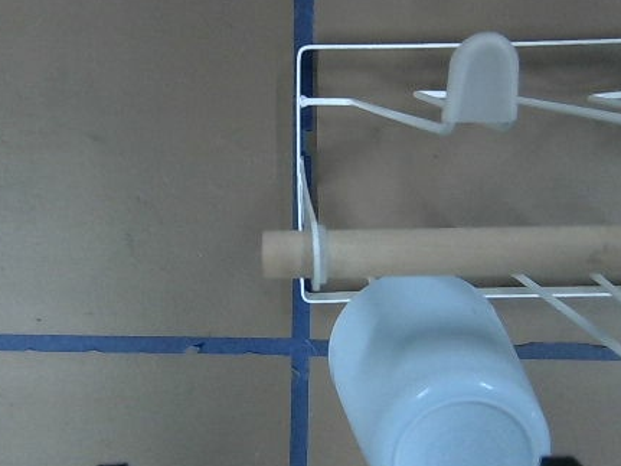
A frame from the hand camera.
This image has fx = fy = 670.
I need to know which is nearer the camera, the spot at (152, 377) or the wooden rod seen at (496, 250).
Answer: It's the wooden rod seen at (496, 250).
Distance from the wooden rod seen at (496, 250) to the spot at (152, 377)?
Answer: It comes to 24.7 centimetres.
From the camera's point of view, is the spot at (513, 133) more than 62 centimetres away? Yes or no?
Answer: No
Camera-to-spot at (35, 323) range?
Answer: 36.6 centimetres from the camera.
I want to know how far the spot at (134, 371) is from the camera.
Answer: 37.2 centimetres, roughly.
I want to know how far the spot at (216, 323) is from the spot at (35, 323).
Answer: About 10.1 centimetres apart.
